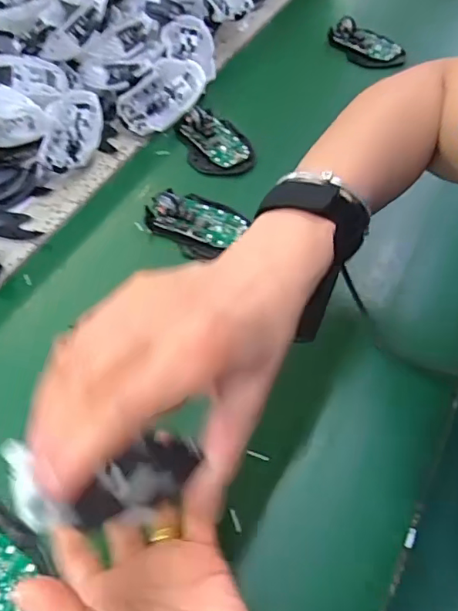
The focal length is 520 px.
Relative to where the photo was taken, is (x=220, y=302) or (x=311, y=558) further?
(x=311, y=558)

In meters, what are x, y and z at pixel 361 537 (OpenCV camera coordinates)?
(0.091, 0.159, 0.383)

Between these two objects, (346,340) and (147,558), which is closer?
(147,558)

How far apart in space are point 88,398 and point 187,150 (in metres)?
0.441

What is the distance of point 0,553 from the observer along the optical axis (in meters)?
0.358

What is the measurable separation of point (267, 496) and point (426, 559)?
0.358 feet

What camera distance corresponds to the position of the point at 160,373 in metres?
0.211

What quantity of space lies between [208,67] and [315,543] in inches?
22.35

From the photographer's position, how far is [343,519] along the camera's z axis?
1.276 ft

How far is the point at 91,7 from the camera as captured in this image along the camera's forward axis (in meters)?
0.567

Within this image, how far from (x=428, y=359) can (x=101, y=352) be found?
12.50 inches

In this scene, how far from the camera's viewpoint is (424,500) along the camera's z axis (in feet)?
1.277

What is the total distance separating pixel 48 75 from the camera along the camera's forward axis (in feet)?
1.928

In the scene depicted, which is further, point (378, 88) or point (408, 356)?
point (408, 356)

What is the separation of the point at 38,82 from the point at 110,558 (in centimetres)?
51.2

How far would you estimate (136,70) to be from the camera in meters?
0.612

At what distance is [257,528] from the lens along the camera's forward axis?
384mm

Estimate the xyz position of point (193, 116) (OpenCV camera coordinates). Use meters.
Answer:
(-0.042, -0.222, 0.596)

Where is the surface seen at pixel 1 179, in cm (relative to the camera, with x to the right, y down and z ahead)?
(-25.0, -13.9, 55.3)

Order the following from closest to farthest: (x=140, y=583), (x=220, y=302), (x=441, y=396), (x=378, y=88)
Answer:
(x=220, y=302) < (x=140, y=583) < (x=378, y=88) < (x=441, y=396)

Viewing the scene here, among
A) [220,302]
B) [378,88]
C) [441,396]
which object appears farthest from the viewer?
[441,396]

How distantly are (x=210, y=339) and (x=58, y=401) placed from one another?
0.068 meters

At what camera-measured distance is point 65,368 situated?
224 millimetres
